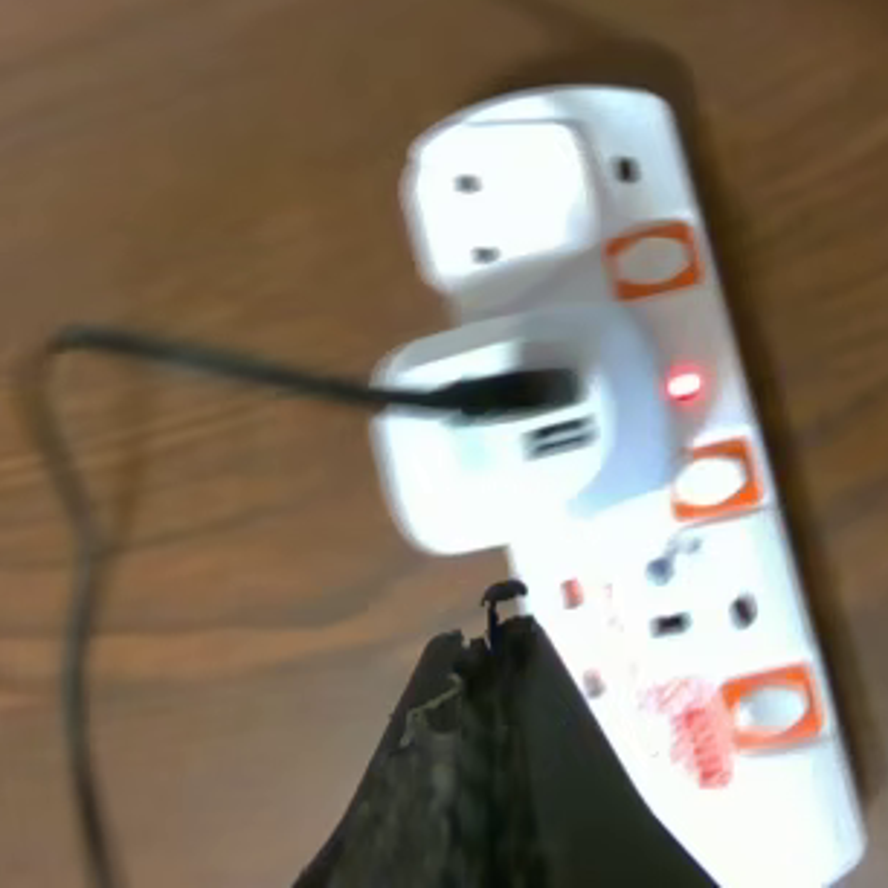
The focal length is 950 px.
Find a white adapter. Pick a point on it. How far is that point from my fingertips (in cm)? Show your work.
Where the fingertips would meet: at (450, 706), depth ≈ 9.5 cm
White adapter: at (619, 491), depth ≈ 20.2 cm
Ahead = object depth - fingertip depth = 20.2 - 9.5 = 10.7 cm
Right of the fingertips ≈ 3.6 cm
Down from the fingertips ≈ -0.7 cm
Total distance = √(ahead² + right² + down²) = √(10.7² + 3.6² + (-0.7)²) = 11.3 cm
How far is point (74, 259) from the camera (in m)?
0.328
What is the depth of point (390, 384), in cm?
22.0
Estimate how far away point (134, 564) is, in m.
0.318
